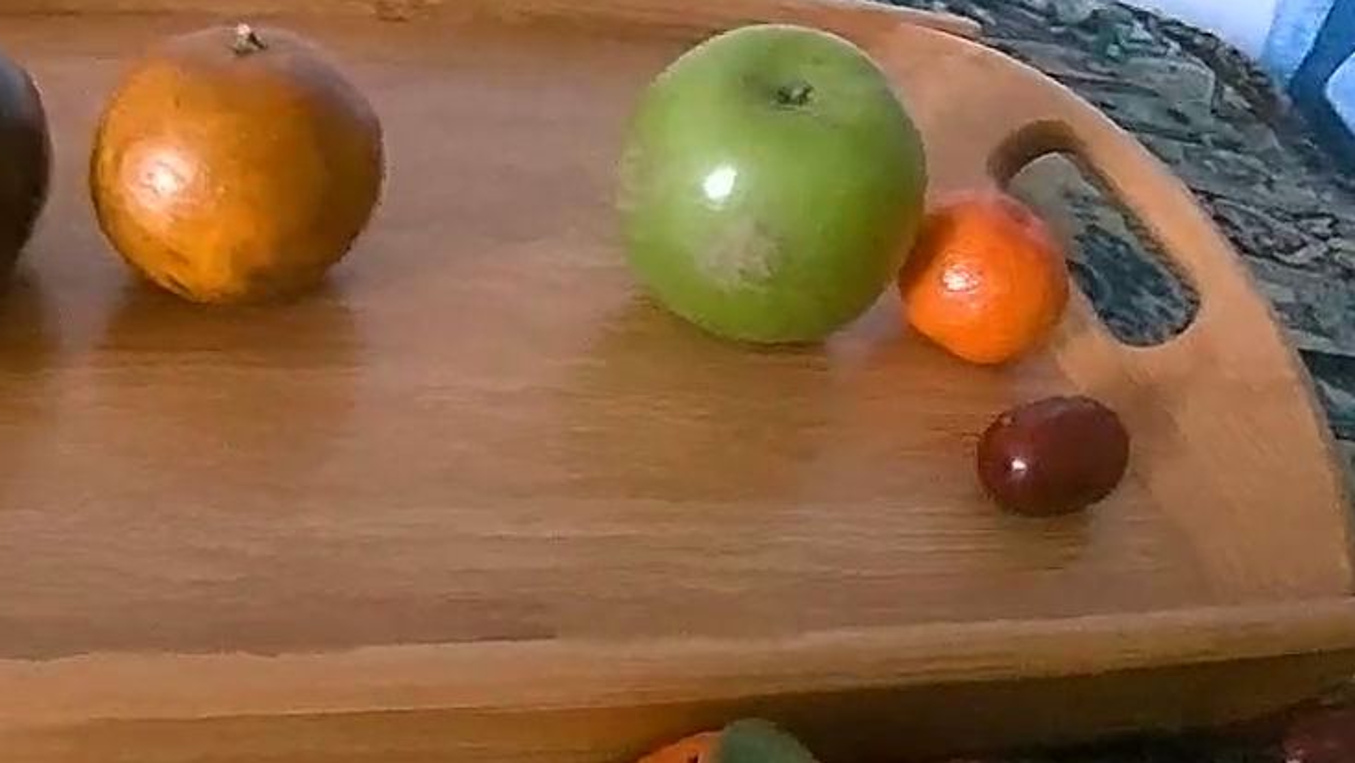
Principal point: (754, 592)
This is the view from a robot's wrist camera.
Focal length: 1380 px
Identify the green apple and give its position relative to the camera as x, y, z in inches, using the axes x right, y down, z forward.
[0.3, -2.4, 9.3]
